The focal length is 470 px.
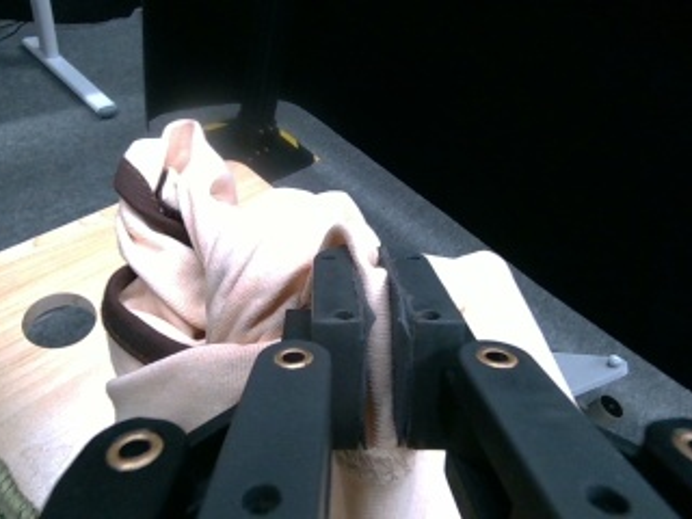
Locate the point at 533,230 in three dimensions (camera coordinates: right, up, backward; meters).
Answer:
(0.530, 0.083, -1.361)

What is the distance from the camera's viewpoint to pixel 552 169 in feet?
4.09

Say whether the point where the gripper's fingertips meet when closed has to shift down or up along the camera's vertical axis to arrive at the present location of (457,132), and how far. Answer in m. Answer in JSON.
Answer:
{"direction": "up", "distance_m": 0.369}

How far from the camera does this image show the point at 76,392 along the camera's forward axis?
31.2 cm

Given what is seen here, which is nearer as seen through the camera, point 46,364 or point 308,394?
point 308,394

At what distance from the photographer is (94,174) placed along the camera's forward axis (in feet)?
4.25

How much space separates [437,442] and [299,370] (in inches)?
1.23

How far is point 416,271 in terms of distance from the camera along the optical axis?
3.96 inches

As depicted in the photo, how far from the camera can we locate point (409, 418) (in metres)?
0.08

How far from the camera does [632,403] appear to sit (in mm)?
1226

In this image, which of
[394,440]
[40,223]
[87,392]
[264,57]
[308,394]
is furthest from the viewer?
[264,57]

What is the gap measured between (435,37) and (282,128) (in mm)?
647

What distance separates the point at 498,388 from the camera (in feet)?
0.22

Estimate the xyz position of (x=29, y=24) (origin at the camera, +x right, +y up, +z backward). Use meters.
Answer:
(-1.215, 0.901, -1.724)

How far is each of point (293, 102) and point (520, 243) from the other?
889 mm

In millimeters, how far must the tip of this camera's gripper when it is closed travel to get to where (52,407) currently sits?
288

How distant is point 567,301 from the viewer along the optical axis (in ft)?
4.61

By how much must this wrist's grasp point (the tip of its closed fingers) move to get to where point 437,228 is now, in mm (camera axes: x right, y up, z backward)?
(293, 109, -1430)

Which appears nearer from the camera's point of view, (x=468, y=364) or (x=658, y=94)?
(x=468, y=364)

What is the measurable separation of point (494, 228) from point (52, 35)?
62.21 inches

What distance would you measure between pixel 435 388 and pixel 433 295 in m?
0.02

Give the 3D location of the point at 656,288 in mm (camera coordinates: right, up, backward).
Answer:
(792, -75, -1235)

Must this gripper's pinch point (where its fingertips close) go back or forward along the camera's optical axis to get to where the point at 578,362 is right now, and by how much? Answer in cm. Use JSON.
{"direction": "forward", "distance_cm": 13.5}

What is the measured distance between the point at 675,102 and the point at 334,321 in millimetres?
1235

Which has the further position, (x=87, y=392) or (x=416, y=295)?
(x=87, y=392)

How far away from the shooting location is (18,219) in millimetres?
1110

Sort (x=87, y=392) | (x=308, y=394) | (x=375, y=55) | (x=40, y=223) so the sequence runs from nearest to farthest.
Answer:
(x=308, y=394) < (x=87, y=392) < (x=40, y=223) < (x=375, y=55)
